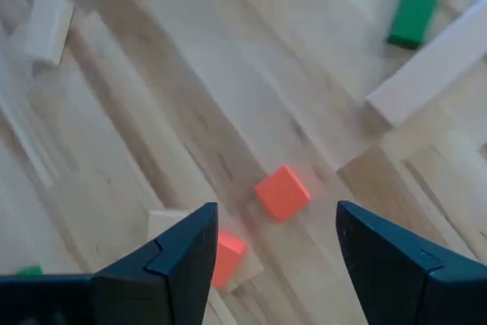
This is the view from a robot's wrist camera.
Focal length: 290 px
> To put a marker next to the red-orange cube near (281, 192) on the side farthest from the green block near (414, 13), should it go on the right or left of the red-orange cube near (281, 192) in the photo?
left
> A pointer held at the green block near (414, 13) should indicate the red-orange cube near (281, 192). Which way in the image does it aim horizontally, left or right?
left
